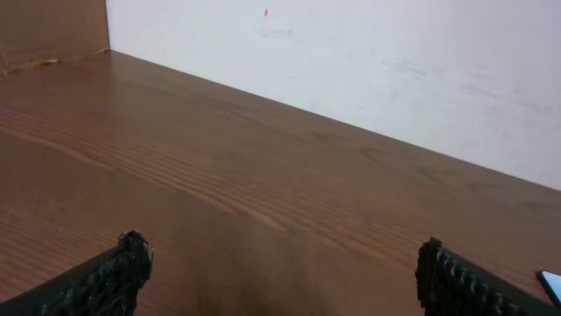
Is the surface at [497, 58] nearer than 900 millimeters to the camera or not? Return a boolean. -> True
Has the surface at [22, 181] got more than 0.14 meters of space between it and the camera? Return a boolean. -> True
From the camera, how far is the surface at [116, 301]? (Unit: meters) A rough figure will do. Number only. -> 0.08
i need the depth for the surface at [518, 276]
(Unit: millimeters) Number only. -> 350
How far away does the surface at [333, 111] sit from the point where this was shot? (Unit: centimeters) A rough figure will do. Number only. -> 61
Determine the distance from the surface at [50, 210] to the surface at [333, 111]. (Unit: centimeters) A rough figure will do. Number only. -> 50
